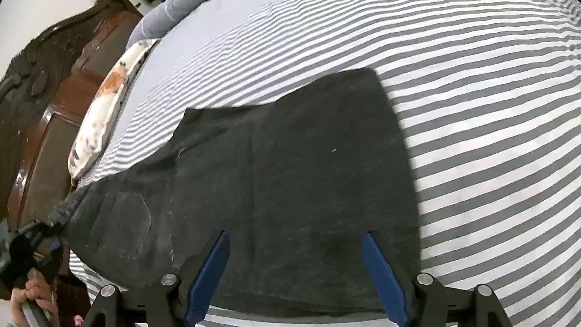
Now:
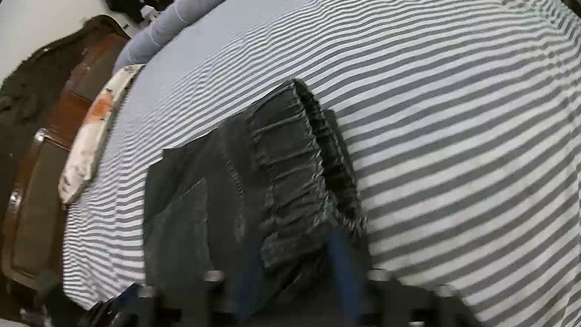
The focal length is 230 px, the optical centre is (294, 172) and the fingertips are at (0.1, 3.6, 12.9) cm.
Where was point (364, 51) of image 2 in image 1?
[402, 22]
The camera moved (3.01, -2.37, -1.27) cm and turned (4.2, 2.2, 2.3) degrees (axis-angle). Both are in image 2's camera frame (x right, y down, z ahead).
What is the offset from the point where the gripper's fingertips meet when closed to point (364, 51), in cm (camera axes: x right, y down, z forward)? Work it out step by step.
Match in image 1: (402, 22)
Lens distortion: too large to triangulate
Estimated depth ≈ 24.4 cm
Right of the camera ≈ 8.7 cm
Down from the camera ≈ -14.9 cm
From the fingertips = (right, down, depth) − fingertips = (8.7, -14.9, 24.4) − (0.1, 3.6, 12.9) = (8.6, -18.5, 11.5) cm
Between the fingers? no
